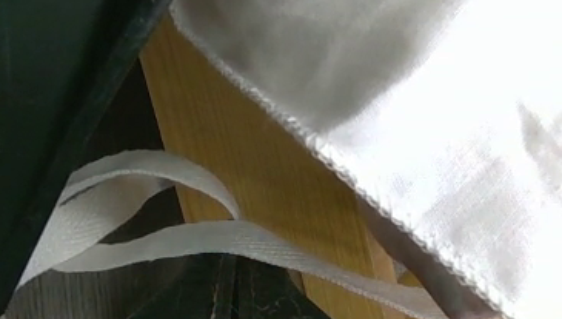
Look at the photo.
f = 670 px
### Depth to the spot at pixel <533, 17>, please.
Somewhere near 3.5 in.

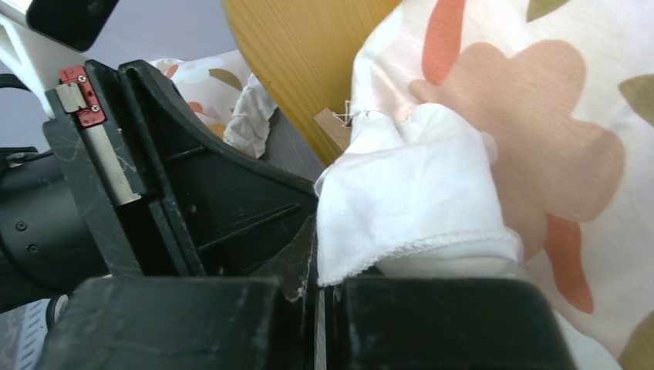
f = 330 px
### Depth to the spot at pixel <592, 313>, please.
Somewhere near 3.8 in.

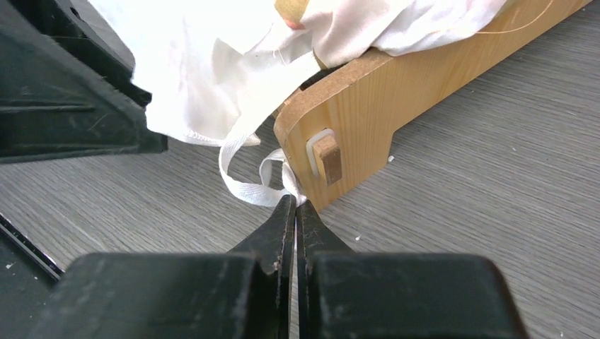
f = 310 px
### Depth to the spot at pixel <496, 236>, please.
Somewhere near 7.3 in.

